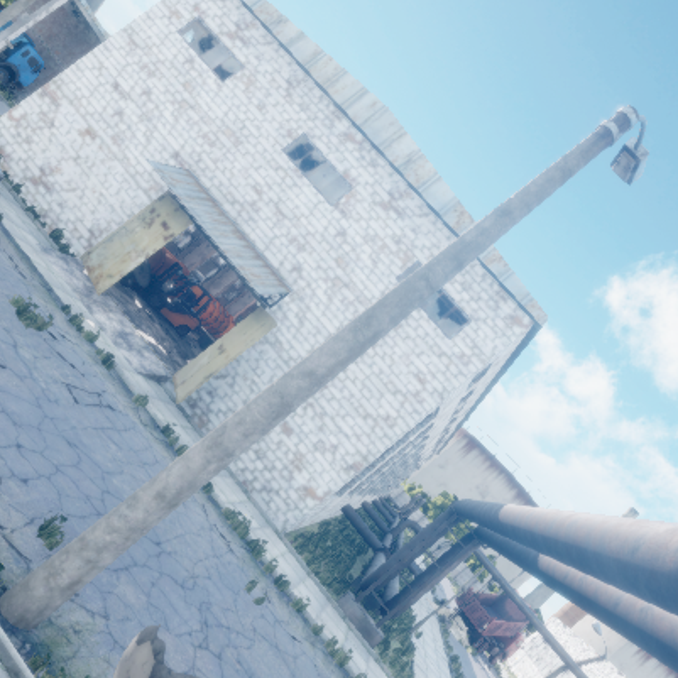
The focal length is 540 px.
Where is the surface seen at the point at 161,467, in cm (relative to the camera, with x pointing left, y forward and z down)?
(408, 1281, 306)

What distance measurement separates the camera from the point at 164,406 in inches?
673

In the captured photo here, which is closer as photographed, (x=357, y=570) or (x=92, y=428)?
(x=92, y=428)

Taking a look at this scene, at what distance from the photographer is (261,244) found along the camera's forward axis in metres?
20.1

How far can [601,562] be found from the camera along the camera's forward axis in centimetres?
387

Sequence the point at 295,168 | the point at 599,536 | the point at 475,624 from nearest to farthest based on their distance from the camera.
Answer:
1. the point at 599,536
2. the point at 295,168
3. the point at 475,624

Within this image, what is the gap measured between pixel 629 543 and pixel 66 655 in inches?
235

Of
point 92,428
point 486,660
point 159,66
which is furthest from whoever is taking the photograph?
point 486,660

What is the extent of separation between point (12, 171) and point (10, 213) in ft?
12.9

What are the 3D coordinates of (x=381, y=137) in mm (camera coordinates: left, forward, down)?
(-1629, 20328, -6994)

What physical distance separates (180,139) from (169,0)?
5.82 meters

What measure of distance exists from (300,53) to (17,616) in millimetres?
20833

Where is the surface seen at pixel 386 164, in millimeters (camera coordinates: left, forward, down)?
(-1817, 20357, -6098)

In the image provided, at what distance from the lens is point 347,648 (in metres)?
13.9

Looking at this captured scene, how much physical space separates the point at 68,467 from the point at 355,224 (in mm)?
13289

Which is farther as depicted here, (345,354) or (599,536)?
(345,354)

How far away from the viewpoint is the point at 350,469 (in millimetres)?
17462

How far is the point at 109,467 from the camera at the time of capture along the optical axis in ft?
34.5

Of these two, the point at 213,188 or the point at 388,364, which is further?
the point at 213,188

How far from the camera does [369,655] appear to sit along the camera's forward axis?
1521 cm

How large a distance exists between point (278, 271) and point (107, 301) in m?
5.86

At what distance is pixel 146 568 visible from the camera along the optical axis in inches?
342

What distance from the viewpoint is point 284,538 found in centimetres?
1666
